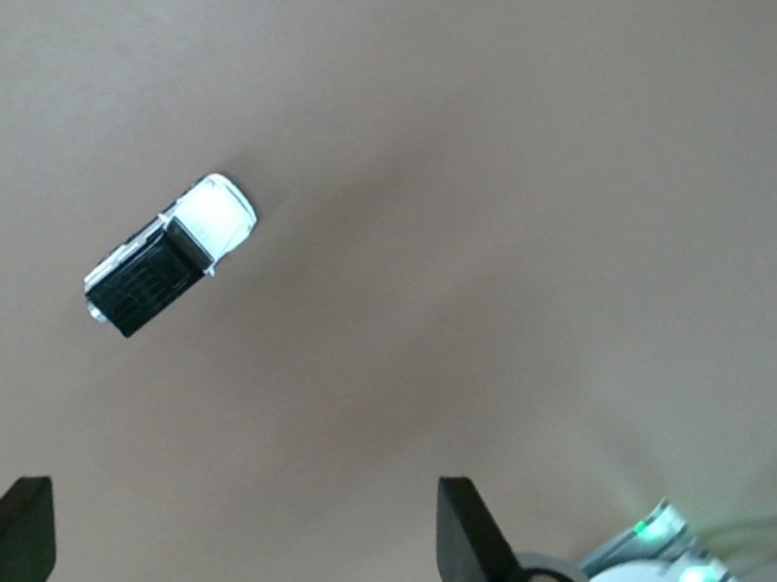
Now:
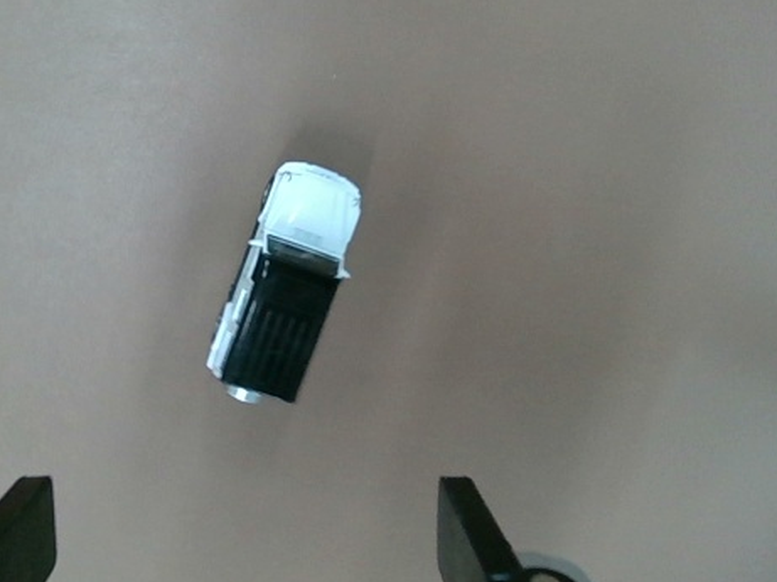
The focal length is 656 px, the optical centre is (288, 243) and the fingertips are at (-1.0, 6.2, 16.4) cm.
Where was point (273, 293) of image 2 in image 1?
[153, 257]
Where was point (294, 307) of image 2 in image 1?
[162, 275]
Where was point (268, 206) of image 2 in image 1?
[187, 197]
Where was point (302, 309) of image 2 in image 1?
[168, 279]
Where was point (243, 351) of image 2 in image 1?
[111, 284]
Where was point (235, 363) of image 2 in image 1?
[101, 289]
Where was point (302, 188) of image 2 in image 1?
[216, 198]
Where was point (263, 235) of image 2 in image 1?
[171, 215]
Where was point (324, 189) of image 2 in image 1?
[231, 208]
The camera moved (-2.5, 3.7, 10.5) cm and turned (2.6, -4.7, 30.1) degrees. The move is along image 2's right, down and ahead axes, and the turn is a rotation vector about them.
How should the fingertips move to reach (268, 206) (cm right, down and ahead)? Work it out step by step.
Match in image 1: (187, 197)
Lens distortion: small
Corrected for the turn = (187, 197) rotated by (-2.6, 4.7, -30.1) degrees = (237, 268)
Shift in y = 268 − 206 = 62 px
Pixels from centre = 268 − 243 = 25 px
Depth = (focal length × move down − pixels from centre × move ahead) ÷ shift = (656 × 3.7 − 25 × 10.5) ÷ 62 = (2427.2 − 262.5) ÷ 62 = 2164.7 ÷ 62 = 34.9 cm
Right of the camera = (x − centre x) × depth ÷ focal length = (268 − 288) × 34.9 ÷ 656 = -1.1 cm
Down from the camera = (y − centre y) × depth ÷ focal length = (206 − 243) × 34.9 ÷ 656 = -2.0 cm
From the fingertips = (right, down, depth) − fingertips = (-1.1, -2.0, 34.9) − (-1.0, 6.2, 16.4) = (-0.1, -8.2, 18.5) cm
Is that point where the fingertips would close? no
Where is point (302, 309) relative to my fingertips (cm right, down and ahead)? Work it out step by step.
Match in image 1: (168, 279)
Lens distortion: small
Corrected for the turn = (168, 279) rotated by (-2.6, 4.7, -30.1) degrees = (262, 349)
Shift in x = 262 − 302 = -40 px
Pixels from centre = 262 − 288 = -26 px
Depth = (focal length × move right − pixels from centre × move ahead) ÷ shift = (656 × (-2.5) − (-26) × 10.5) ÷ (-40) = (-1640 − (-273)) ÷ (-40) = -1367 ÷ (-40) = 34.2 cm
Right of the camera = (x − centre x) × depth ÷ focal length = (302 − 288) × 34.2 ÷ 656 = 0.7 cm
Down from the camera = (y − centre y) × depth ÷ focal length = (309 − 243) × 34.2 ÷ 656 = 3.4 cm
From the fingertips = (right, down, depth) − fingertips = (0.7, 3.4, 34.2) − (-1.0, 6.2, 16.4) = (1.7, -2.8, 17.8) cm
Is that point where the fingertips would close? no
